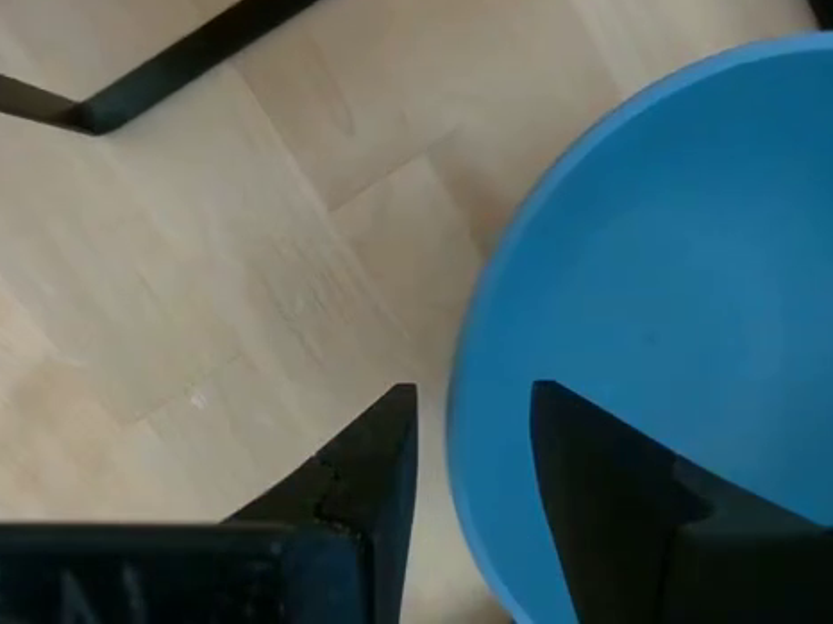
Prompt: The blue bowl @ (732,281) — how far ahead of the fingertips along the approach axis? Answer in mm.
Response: Around 66mm forward.

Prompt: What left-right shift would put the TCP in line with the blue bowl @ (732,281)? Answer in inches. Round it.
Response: It comes to 3in to the right.

